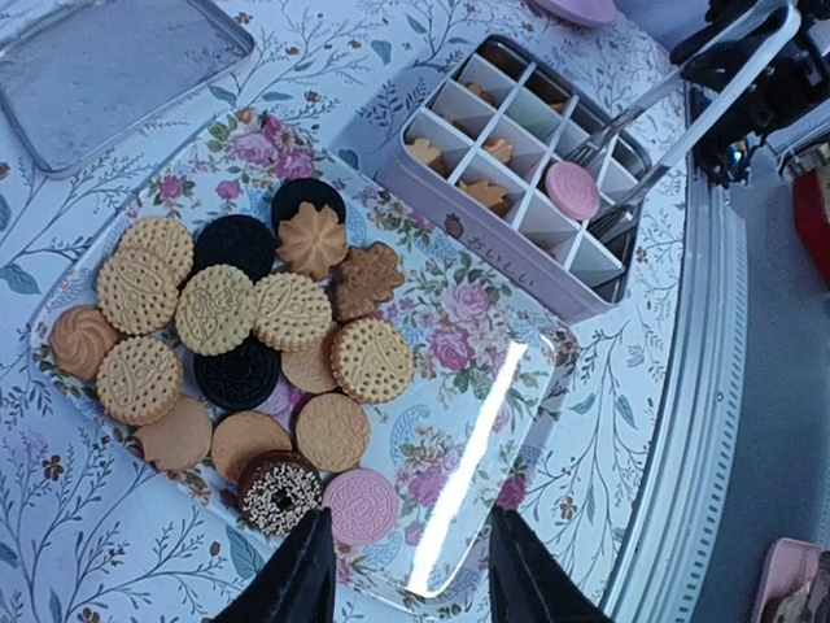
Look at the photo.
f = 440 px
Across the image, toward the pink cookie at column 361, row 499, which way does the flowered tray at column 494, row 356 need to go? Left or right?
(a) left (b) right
a
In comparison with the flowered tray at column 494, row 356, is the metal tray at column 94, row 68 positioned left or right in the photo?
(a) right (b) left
b
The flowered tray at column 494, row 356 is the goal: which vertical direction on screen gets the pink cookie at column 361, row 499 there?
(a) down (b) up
b
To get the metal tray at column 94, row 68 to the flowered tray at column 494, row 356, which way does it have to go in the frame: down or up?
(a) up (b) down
b
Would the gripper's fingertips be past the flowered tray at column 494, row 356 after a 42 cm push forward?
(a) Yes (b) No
a
